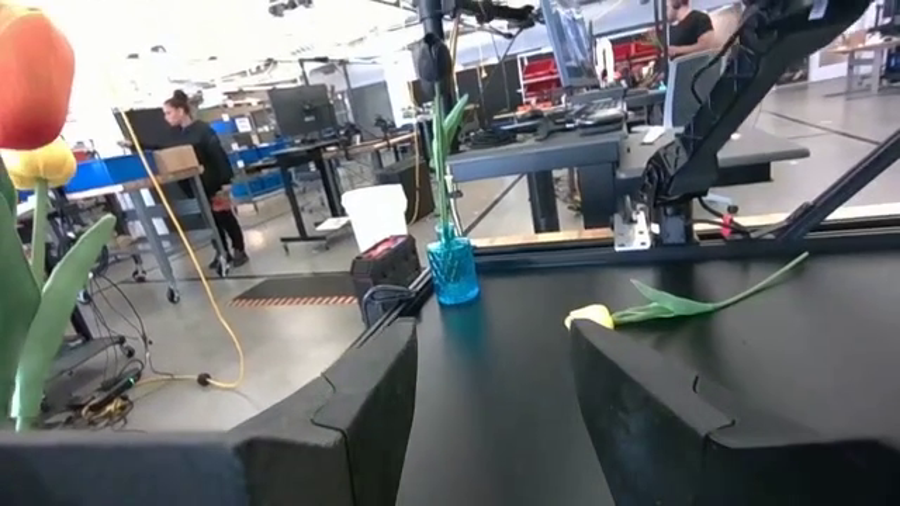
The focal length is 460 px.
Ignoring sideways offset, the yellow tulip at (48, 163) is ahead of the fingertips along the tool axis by 12.9 centimeters.
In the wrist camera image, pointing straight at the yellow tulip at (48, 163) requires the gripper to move up.
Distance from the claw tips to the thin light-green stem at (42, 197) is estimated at 24.8 centimeters.
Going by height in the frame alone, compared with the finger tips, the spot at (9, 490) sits lower.
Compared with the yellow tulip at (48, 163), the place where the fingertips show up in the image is lower.
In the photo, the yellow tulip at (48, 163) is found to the left of the gripper.
